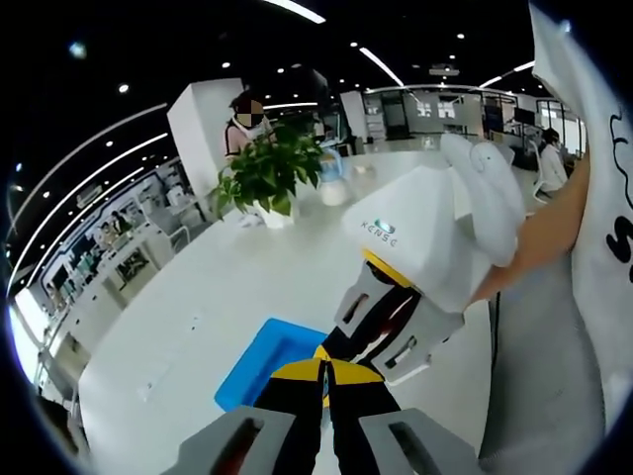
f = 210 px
the spot at column 179, row 116/the spot at column 447, row 119 closer to camera: spot at column 179, row 116
the spot at column 193, row 149 vs the spot at column 181, row 239 farther: spot at column 193, row 149
camera range to the spot at column 313, row 307 (m): 0.4
the spot at column 245, row 271 depth value (m): 0.6
Distance (the spot at column 181, row 239, the spot at column 179, row 116) (m): 2.0
lens-to-spot at column 173, row 359 distance (m): 0.3
